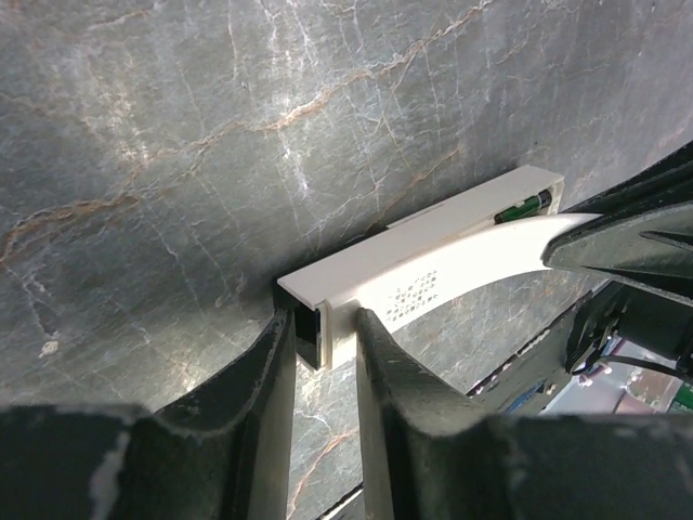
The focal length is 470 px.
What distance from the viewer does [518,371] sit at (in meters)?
0.362

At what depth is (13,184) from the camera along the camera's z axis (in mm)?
92

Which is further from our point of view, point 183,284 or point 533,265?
point 533,265

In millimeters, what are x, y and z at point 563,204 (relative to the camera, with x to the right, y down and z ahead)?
(135, -35, 295)

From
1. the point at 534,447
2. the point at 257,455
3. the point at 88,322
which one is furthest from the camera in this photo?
the point at 88,322

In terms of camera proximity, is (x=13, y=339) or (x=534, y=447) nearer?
(x=534, y=447)

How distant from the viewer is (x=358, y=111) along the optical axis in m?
0.149

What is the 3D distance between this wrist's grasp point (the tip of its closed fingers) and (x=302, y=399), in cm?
5.5

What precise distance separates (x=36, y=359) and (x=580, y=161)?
0.959 ft

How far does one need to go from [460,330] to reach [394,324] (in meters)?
0.112

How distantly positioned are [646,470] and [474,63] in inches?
6.88

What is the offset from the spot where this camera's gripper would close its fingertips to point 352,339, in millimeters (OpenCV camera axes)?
(9, 6, 1)

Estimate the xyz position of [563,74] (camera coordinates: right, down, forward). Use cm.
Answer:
(10.6, -9.0, 23.0)

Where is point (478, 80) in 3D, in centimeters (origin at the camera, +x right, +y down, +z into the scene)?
(5.1, -7.0, 18.5)

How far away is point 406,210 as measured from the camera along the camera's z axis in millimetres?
186

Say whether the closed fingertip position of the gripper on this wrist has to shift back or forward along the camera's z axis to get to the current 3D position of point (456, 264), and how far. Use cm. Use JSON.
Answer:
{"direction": "forward", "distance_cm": 2.6}

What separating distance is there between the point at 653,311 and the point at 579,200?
0.668 ft

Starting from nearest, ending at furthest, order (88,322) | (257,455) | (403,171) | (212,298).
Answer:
1. (257,455)
2. (88,322)
3. (212,298)
4. (403,171)

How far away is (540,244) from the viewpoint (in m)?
0.197

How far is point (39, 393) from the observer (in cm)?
11.3

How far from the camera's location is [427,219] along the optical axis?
0.605ft

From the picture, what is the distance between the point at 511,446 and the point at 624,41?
303 millimetres

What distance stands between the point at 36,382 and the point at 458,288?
14.1cm

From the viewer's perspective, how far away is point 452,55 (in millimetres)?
169

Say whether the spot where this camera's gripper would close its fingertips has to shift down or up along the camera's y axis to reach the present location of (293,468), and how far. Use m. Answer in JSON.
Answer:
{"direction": "down", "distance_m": 0.072}

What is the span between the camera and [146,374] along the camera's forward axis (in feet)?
0.434
